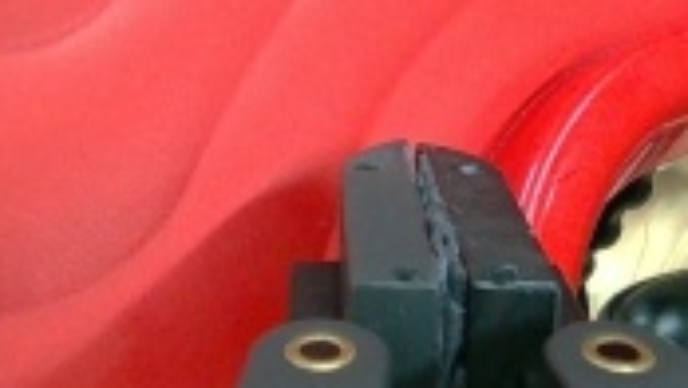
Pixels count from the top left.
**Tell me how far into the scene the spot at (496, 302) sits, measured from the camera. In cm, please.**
About 7.9 cm from the camera.

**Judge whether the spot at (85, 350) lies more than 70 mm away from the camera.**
yes

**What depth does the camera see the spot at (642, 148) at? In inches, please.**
Its depth is about 5.3 in.

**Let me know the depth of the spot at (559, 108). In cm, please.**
12.8 cm, roughly.

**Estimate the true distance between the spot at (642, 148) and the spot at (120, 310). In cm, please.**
roughly 8.2 cm

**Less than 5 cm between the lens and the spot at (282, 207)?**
no

